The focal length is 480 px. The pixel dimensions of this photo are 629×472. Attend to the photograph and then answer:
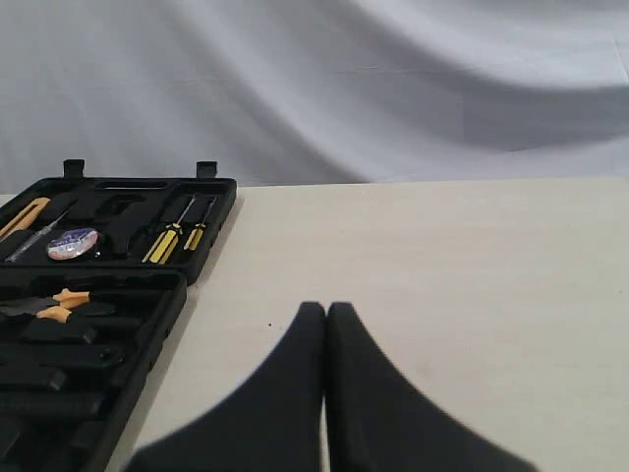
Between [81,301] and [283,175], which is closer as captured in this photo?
[81,301]

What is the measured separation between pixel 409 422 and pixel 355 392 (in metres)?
0.011

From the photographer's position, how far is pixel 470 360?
39.0cm

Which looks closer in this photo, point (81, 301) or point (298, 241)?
point (81, 301)

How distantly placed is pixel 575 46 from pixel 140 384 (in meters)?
0.823

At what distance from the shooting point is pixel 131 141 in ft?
3.076

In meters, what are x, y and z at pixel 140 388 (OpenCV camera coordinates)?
(-0.128, 0.127, 0.360)

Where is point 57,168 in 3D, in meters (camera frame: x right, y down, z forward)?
(-0.494, -0.092, 0.943)

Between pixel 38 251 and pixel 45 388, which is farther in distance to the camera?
pixel 38 251

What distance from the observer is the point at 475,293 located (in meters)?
0.466

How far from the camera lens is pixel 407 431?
0.064 metres

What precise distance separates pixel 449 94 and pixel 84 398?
74.4 centimetres

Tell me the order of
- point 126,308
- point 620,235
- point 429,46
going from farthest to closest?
point 429,46
point 620,235
point 126,308

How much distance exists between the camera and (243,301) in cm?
46.5

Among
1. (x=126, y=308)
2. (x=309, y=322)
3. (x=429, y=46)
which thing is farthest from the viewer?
(x=429, y=46)

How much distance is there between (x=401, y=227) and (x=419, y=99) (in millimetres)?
375

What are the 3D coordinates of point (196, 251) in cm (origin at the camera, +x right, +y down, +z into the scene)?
(-12.3, 3.6, 50.6)

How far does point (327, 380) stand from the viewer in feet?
0.327

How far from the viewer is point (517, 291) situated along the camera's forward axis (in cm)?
46.7

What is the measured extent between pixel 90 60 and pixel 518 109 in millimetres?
764

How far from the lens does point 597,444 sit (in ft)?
1.048

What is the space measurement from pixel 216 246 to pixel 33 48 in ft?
1.879

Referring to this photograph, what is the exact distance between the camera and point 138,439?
1.099ft
